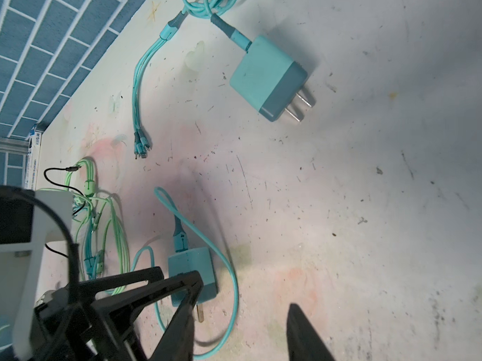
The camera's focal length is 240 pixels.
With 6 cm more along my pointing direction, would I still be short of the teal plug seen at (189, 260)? Yep.
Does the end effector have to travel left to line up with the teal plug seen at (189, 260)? Yep.
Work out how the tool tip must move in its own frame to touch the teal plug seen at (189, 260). 4.0 cm to the left, 6.6 cm down, 9.8 cm forward.
